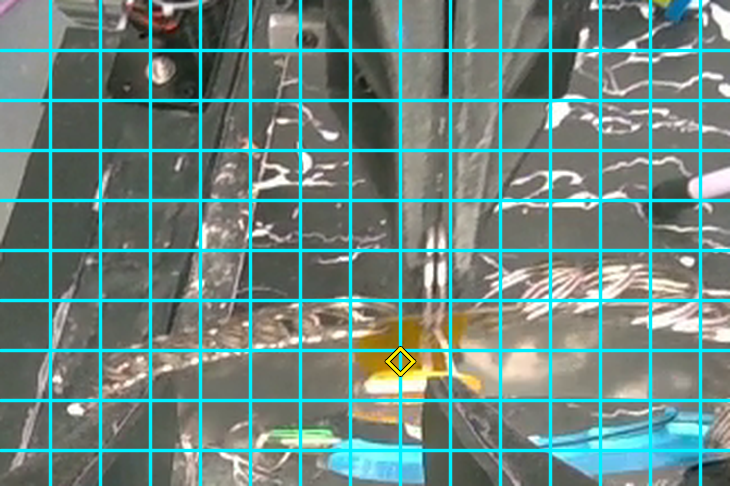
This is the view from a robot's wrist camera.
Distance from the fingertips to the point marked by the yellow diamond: 2.8 centimeters.
